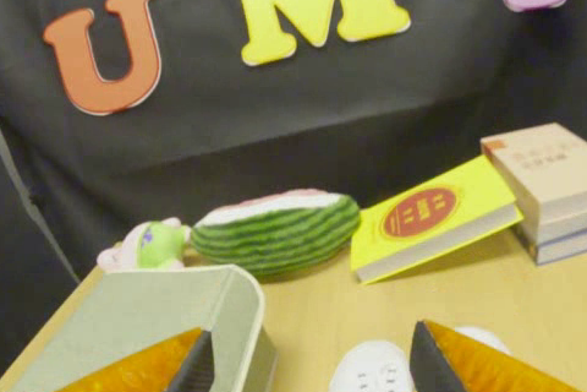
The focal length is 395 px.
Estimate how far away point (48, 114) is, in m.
0.864
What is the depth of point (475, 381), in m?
0.096
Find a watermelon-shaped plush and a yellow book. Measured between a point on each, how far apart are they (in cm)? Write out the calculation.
Watermelon-shaped plush: pixel (276, 229), depth ≈ 61.0 cm
Yellow book: pixel (433, 217), depth ≈ 59.2 cm
Gap across the image ≈ 24.6 cm
Depth gap = 61.0 - 59.2 = 1.8 cm
Straight-line distance = sqrt(gap across the image^2 + depth gap^2) = sqrt(24.6^2 + 1.8^2) = 24.7 cm
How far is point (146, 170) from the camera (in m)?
0.907
